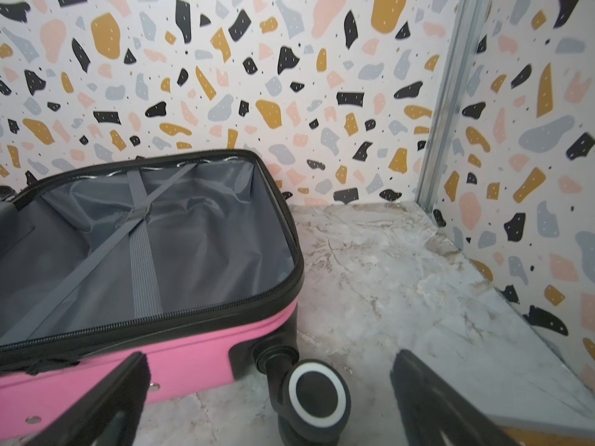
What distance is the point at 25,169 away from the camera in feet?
1.664

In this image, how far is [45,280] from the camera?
0.334 meters

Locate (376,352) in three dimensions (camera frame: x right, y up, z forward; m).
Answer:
(0.084, -0.132, 0.285)

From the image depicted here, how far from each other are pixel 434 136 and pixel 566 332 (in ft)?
1.101

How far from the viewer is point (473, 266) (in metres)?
0.397

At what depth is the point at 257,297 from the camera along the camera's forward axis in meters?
0.200

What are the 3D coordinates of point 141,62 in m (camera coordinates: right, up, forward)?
(-0.293, 0.279, 0.437)

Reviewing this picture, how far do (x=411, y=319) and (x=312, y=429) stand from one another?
0.190 metres

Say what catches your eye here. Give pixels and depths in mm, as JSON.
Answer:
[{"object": "black wheel", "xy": [318, 396], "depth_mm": 201}]

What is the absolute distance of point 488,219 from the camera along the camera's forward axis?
1.427 feet

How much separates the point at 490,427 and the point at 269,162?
516 mm

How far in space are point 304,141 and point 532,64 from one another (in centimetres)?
33.6

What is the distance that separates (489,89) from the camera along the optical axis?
16.52 inches

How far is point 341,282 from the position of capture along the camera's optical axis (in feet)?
1.215

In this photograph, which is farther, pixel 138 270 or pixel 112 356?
pixel 138 270

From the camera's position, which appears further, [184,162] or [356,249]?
[184,162]

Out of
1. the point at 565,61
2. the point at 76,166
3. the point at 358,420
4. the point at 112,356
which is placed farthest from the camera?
the point at 76,166

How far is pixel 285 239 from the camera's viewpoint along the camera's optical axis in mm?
274
